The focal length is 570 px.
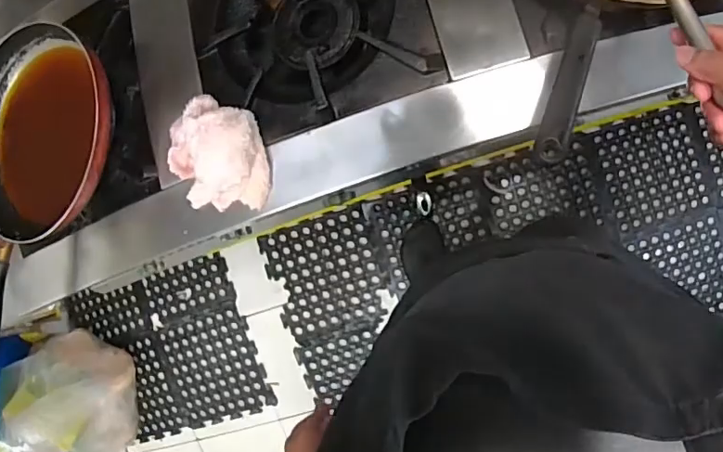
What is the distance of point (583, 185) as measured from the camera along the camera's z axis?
132.4 centimetres

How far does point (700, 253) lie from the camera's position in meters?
1.27

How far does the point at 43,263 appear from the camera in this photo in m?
0.79

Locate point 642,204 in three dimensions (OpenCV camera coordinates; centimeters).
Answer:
(69.7, -5.6, 130.3)

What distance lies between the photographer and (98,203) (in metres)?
0.73

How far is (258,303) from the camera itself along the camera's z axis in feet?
4.92

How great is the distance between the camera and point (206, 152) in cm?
64.1

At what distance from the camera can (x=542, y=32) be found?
612 mm

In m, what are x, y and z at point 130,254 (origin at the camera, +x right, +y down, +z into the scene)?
(-0.355, 0.041, 0.813)

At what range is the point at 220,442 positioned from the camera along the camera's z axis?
5.036ft

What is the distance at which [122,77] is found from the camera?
715mm
